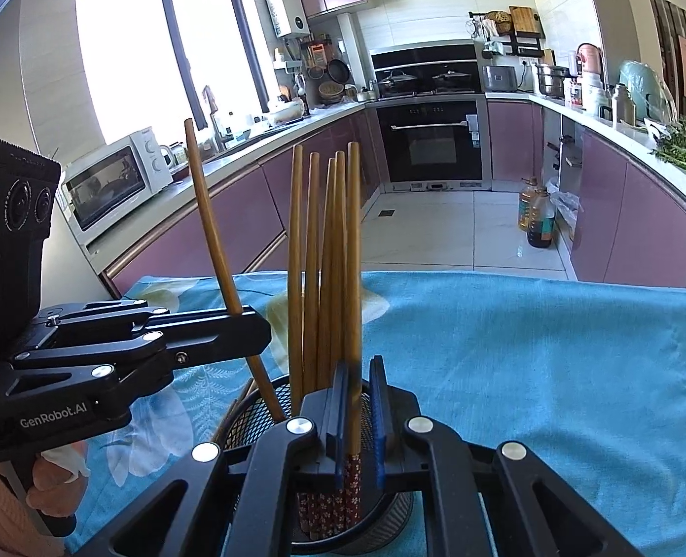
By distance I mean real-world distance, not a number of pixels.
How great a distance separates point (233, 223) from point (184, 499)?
41.26 inches

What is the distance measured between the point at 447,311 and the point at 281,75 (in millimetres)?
2423

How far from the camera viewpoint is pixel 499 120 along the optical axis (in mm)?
1773

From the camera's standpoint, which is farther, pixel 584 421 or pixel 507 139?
pixel 507 139

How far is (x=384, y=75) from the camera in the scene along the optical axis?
7.101 ft

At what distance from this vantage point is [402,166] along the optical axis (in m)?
2.313

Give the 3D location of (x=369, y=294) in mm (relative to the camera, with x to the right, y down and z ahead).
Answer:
(27, 17, 319)

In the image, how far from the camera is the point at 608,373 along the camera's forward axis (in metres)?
0.170

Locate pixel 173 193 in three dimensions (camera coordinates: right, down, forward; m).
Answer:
(-0.525, -0.266, 0.807)

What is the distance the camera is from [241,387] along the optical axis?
0.270 meters

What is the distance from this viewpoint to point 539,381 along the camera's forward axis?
0.632 feet

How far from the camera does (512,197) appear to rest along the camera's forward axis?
199.8cm

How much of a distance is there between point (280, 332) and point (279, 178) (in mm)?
1061

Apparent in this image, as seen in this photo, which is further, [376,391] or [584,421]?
[584,421]

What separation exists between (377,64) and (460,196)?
55.43 inches

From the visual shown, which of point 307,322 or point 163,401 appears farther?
point 163,401

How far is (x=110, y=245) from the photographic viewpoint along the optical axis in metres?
0.592
